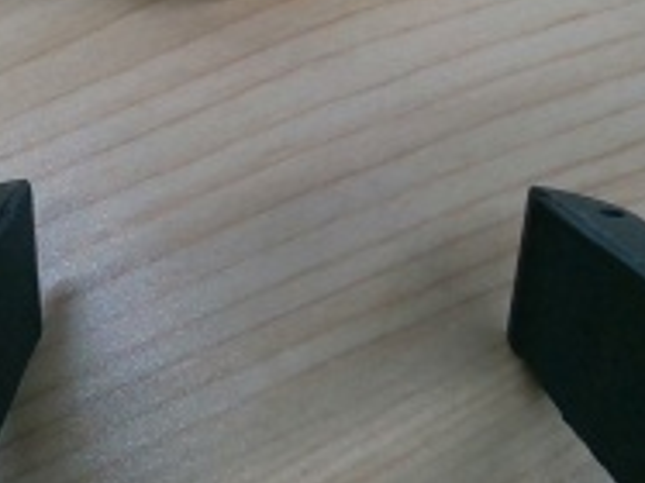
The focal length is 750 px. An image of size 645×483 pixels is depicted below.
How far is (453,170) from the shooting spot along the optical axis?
0.413 ft

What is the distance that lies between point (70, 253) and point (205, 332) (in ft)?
0.08

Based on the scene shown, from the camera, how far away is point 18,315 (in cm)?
8.5

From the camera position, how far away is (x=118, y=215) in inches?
4.49

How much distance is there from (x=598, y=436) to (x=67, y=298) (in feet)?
0.23

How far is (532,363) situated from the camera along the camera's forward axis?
0.11m

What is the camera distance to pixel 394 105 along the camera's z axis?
0.426ft

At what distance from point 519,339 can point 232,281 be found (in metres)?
0.04

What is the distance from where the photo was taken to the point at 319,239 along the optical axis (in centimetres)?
11.8

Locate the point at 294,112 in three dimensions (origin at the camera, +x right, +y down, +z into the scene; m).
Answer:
(-0.005, -0.022, 0.127)

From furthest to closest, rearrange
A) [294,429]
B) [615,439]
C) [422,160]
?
1. [422,160]
2. [294,429]
3. [615,439]

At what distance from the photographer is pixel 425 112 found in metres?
0.13

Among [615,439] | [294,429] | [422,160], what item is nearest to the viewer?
[615,439]

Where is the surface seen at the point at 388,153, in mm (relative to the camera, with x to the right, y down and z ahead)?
(10, -15, 126)

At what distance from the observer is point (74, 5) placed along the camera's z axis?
0.13 meters

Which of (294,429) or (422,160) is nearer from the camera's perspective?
(294,429)

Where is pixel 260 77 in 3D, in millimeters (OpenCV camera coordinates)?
(-11, -28, 129)

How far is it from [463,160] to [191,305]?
0.05 meters

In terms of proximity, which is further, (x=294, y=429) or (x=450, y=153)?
(x=450, y=153)

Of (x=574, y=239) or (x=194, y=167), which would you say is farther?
(x=194, y=167)

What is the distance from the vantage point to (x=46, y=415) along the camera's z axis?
0.10 meters

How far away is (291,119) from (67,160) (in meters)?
0.04

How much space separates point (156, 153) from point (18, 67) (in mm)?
30
